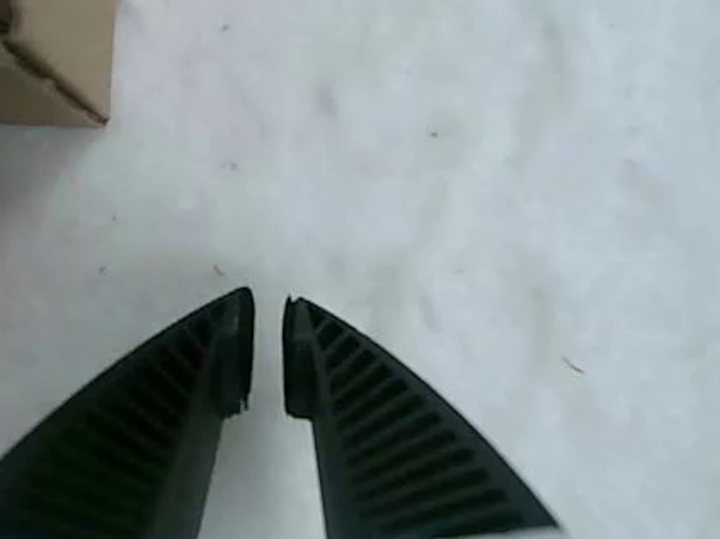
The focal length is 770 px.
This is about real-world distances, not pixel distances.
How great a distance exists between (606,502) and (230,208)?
0.384 feet

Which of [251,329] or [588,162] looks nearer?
[251,329]

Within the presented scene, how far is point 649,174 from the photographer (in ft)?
0.67

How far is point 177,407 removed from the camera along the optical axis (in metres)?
0.11

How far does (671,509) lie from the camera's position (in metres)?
0.20

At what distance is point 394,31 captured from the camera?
0.642 ft

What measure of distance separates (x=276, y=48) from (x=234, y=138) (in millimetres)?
26

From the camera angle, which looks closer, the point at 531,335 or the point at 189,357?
the point at 189,357

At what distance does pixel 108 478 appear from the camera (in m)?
0.09

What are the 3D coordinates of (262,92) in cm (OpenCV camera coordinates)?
(-2.4, -4.5, 19.0)

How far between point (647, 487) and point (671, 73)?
10.6 centimetres

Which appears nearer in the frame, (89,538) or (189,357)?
(89,538)

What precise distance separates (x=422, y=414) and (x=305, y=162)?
95 millimetres

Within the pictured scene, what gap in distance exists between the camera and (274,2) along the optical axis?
0.19 metres

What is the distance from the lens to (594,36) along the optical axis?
204 mm

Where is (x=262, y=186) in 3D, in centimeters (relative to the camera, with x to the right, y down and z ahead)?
(-2.4, -2.1, 18.8)

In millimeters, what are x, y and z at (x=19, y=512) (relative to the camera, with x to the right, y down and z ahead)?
(-39, 28, 88)

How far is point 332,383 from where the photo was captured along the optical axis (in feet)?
0.39

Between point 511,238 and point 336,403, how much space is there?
9.7cm

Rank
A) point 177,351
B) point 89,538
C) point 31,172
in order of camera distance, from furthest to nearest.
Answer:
1. point 31,172
2. point 177,351
3. point 89,538

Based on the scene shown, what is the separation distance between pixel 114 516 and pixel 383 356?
0.05 meters

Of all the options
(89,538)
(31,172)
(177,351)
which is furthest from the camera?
(31,172)

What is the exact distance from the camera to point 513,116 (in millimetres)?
199
